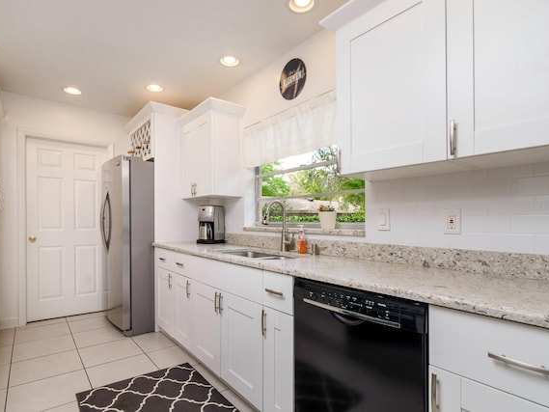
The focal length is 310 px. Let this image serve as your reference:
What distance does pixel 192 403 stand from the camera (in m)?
1.84

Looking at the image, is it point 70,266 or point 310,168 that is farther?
point 70,266

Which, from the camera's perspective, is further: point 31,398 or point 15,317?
point 15,317

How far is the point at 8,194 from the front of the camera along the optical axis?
3144 mm

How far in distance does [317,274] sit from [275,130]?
1566 mm

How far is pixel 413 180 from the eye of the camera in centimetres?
169

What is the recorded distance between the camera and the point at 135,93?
10.6 feet

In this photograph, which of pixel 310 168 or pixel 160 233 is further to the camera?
pixel 160 233

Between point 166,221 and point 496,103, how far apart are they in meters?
2.89

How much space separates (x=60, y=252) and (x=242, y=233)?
2.27 meters

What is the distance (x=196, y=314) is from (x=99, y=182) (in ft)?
8.00

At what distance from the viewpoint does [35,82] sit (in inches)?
117

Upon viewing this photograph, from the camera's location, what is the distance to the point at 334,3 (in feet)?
6.38

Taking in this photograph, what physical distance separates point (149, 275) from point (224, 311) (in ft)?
4.64

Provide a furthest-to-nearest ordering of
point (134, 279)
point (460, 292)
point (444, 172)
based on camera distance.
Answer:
point (134, 279) > point (444, 172) > point (460, 292)

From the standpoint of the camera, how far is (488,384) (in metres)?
0.88

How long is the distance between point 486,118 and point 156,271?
9.45 ft

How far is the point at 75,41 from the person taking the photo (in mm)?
2274

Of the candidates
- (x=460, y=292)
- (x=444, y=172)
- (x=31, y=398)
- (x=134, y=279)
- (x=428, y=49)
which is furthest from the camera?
(x=134, y=279)

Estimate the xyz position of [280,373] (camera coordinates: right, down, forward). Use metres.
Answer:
(0.03, 0.85, 1.54)

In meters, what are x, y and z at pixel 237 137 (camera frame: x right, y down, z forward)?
(-0.36, -0.67, 2.99)

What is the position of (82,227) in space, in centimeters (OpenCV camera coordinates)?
(-233, 26, 365)

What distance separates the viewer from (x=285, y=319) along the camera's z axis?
1.52m
